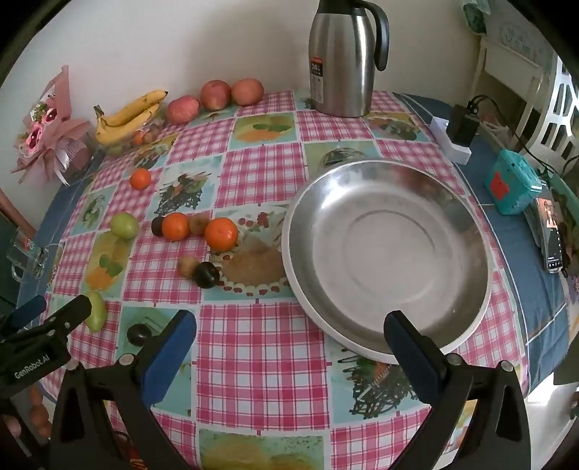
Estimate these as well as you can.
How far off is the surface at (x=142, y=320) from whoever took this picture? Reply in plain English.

From the lens, the surface at (x=142, y=320) is about 7.9 inches away.

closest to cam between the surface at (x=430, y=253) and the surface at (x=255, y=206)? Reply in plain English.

Between the surface at (x=430, y=253) and the surface at (x=255, y=206), the one that comes first in depth is the surface at (x=430, y=253).

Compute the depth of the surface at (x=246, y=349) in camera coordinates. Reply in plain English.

The surface at (x=246, y=349) lies at roughly 7.2 inches from the camera.

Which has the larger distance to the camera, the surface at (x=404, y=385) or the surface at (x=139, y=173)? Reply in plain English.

Of the surface at (x=404, y=385) and the surface at (x=139, y=173), the more remote from the camera is the surface at (x=139, y=173).

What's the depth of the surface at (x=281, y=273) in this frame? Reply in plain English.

The distance from the camera to the surface at (x=281, y=273) is 8.5 inches.

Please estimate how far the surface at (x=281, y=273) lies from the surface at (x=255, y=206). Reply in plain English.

The segment joining the surface at (x=281, y=273) and the surface at (x=255, y=206) has a length of 3.6 inches.

